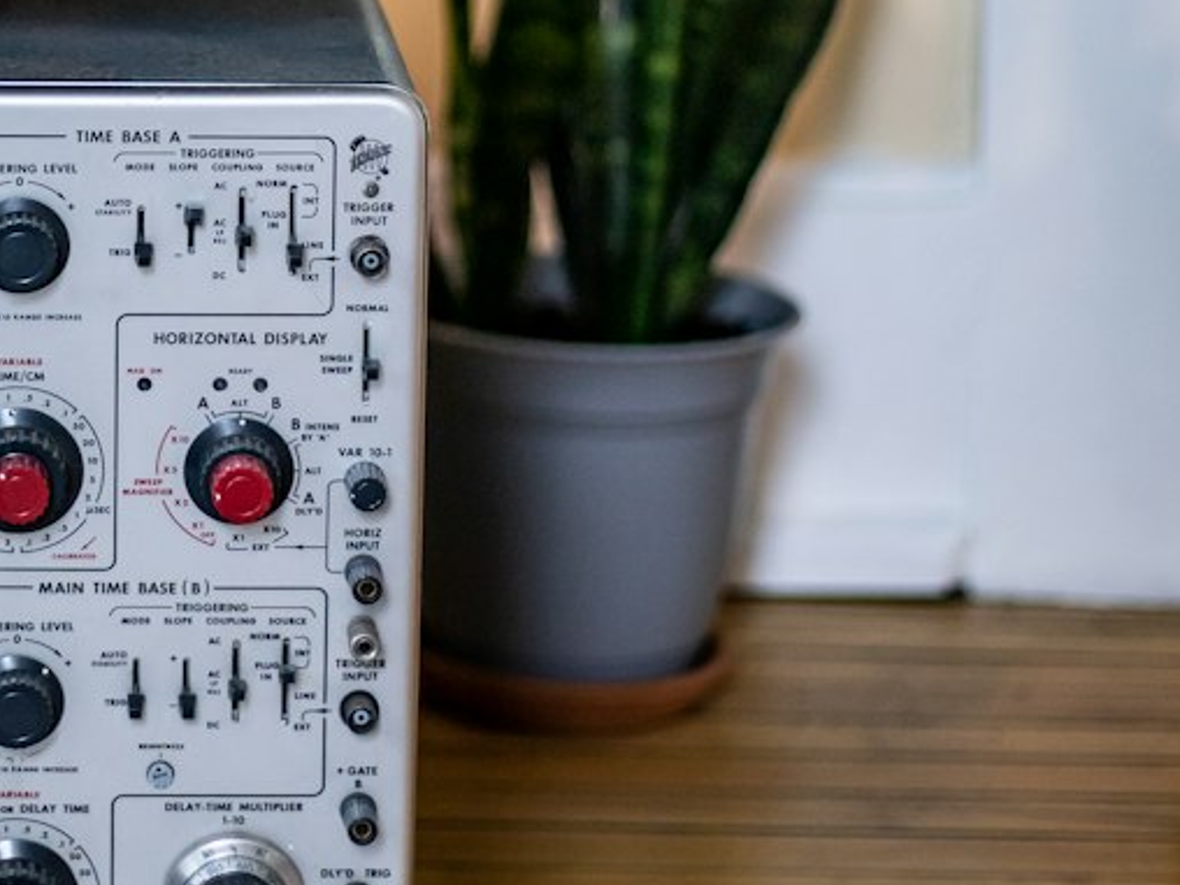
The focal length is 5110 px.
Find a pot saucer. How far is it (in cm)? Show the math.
Location: (570, 695)
Edges: (426, 698), (723, 684)
Size in the image = √((723 - 426)² + (698 - 684)²) = 297 px
Physical size ≈ 12.6 cm
Depth = focal length · physical size / size in the image = 5110 · 12.6 / 297 = 216.8 cm
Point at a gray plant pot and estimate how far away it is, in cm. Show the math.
Location: (586, 488)
Edges: (465, 660), (739, 279)
Size in the image = √((739 - 465)² + (660 - 279)²) = 469 px
Physical size ≈ 19.9 cm
Depth = focal length · physical size / size in the image = 5110 · 19.9 / 469 = 216.8 cm
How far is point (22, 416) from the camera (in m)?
1.681
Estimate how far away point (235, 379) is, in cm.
168.2
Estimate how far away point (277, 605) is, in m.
1.693
